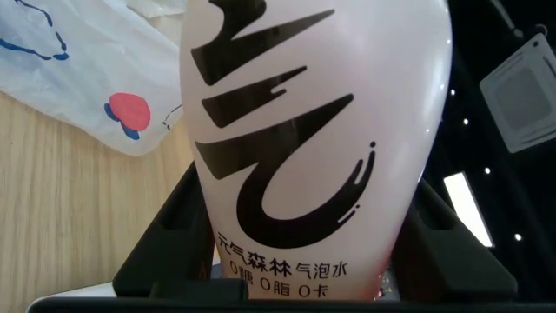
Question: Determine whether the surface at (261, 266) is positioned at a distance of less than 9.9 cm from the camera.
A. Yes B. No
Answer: A

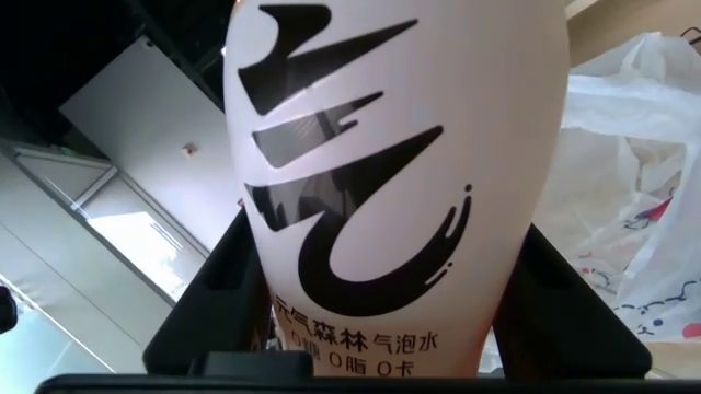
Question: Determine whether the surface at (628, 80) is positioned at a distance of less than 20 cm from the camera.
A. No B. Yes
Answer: A

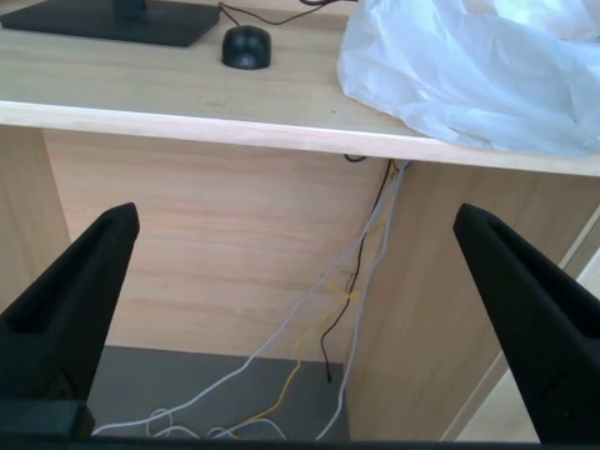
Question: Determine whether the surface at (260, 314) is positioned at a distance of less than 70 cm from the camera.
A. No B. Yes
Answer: A

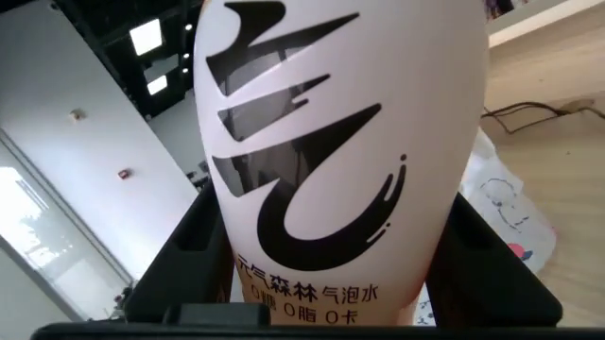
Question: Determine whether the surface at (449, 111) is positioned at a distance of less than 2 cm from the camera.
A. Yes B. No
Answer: B

